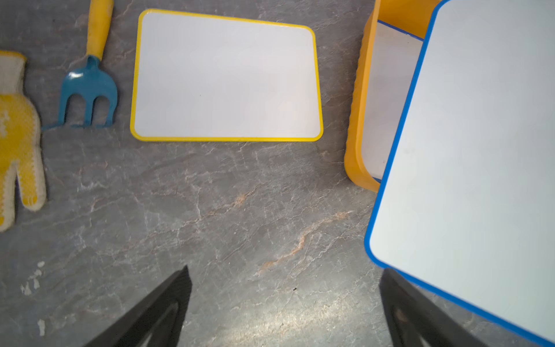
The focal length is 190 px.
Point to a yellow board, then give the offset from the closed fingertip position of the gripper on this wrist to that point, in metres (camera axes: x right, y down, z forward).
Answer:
(228, 78), offset (-0.087, -0.195, 0.230)

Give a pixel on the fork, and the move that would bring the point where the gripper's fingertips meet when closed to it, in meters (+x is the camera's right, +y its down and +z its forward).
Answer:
(88, 87), offset (-0.277, -0.164, 0.186)

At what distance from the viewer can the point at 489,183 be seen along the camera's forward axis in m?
0.175

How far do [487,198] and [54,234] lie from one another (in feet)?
1.598

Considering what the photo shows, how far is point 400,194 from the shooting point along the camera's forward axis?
7.55 inches

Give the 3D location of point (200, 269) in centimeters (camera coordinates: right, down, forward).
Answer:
(-11.2, 13.0, 27.4)

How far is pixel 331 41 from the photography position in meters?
0.377

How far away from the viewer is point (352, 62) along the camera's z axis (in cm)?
37.8

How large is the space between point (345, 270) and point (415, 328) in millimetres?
257

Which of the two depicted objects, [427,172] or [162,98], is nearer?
[427,172]

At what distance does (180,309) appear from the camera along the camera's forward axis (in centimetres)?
8.6

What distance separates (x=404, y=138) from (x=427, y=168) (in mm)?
34

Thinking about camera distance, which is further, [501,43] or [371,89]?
[371,89]

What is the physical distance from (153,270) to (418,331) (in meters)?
0.302

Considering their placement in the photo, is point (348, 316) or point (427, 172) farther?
point (348, 316)

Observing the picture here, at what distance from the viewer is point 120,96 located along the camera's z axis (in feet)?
0.966

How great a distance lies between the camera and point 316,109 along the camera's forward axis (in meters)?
0.344

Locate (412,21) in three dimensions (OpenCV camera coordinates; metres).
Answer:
(0.256, -0.272, 0.378)

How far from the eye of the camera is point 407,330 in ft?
0.262
